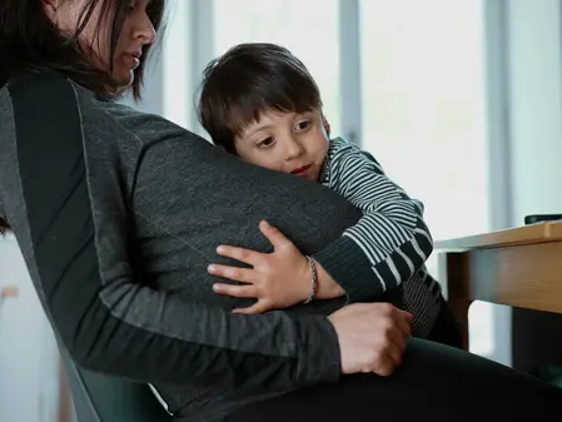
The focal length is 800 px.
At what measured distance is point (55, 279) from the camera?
2.42 feet

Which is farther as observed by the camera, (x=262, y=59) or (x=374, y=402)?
(x=262, y=59)

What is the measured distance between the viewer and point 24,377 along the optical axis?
7.01ft

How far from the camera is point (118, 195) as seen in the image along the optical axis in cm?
80

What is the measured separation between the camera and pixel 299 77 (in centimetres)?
130

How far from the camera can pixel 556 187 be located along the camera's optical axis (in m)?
3.04

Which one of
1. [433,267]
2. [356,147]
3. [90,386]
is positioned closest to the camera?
[90,386]

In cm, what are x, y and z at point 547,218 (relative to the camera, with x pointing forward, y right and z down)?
(132, 44, 1)

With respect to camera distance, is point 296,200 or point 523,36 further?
point 523,36

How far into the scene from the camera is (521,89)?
3.24 metres

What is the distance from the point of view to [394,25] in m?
3.32

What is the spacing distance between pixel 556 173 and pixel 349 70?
887mm

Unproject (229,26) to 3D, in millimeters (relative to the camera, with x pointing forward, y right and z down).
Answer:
(3242, -209, -749)

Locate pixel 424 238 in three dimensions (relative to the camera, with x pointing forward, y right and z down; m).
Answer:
(1.02, 0.18, 0.04)

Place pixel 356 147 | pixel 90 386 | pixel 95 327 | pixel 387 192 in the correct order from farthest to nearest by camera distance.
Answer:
pixel 356 147
pixel 387 192
pixel 90 386
pixel 95 327

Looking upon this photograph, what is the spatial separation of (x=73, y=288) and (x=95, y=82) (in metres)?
0.30

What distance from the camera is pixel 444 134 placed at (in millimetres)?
3322

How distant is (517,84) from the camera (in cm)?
327

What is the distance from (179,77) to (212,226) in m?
2.41

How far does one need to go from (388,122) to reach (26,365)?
5.79 ft

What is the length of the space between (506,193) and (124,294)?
8.96 ft

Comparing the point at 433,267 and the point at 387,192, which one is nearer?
the point at 387,192

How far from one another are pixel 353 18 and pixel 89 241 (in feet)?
8.69
